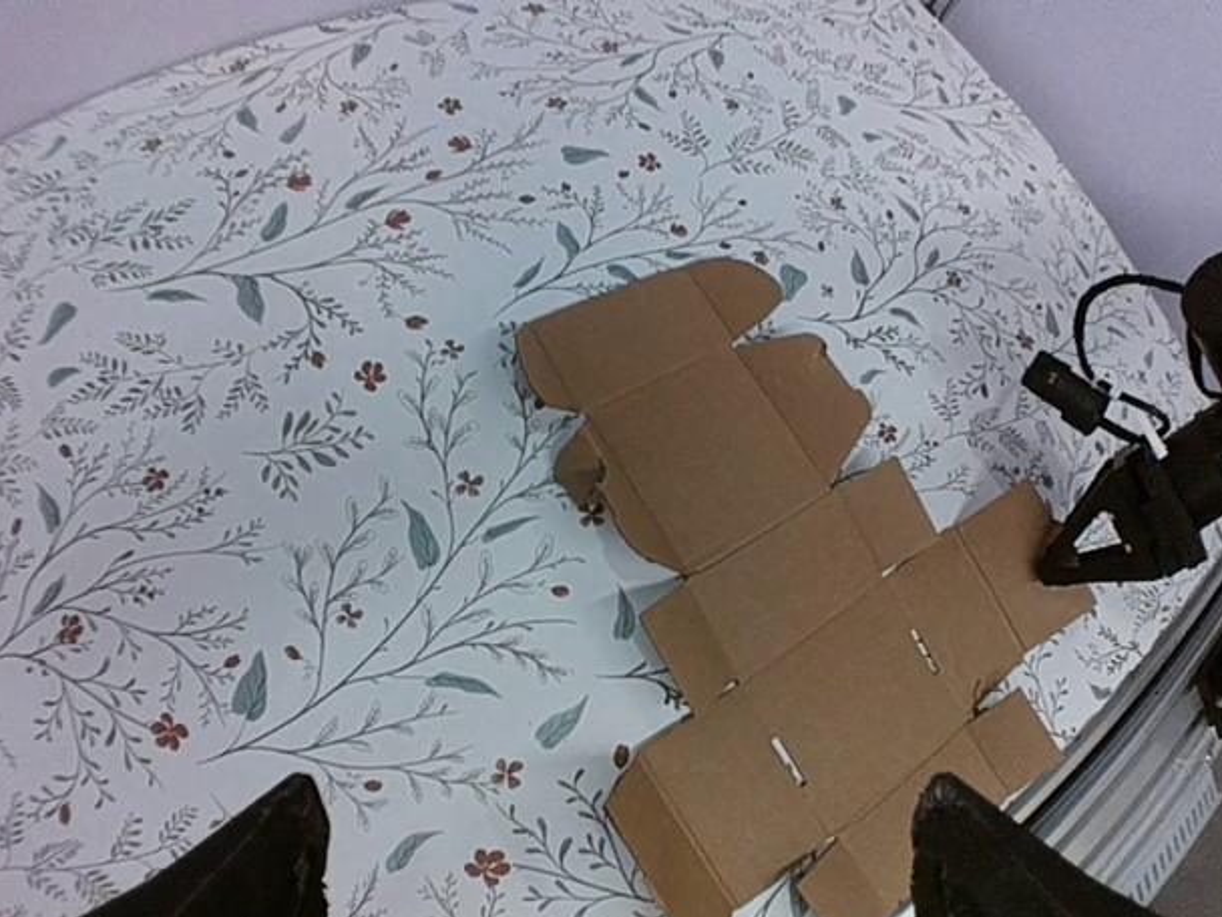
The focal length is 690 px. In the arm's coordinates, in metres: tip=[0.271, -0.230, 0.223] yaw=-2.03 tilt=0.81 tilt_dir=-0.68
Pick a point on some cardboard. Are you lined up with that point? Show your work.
Cardboard: at (833, 634)
Spot straight below the gripper: (511, 747)
Offset right in the picture ≈ 0.167 m
Offset up in the picture ≈ 0.056 m
Picture right, in the arm's axes = (cos(yaw), sin(yaw)) = (cos(-2.03), sin(-2.03)) = (-0.443, -0.896)
Picture up, in the arm's axes = (-sin(yaw), cos(yaw)) = (0.896, -0.443)
Move = offset right · picture right + offset up · picture up = 0.167 · (-0.443, -0.896) + 0.056 · (0.896, -0.443) = (-0.024, -0.174) m
Target = tip + move = (0.271, -0.230) + (-0.024, -0.174) = (0.247, -0.404) m
Distance to move = √((-0.024)² + (-0.174)²) = 0.176 m
Lined up (within 0.02 m)? 0.176 ≥ 0.02, so no
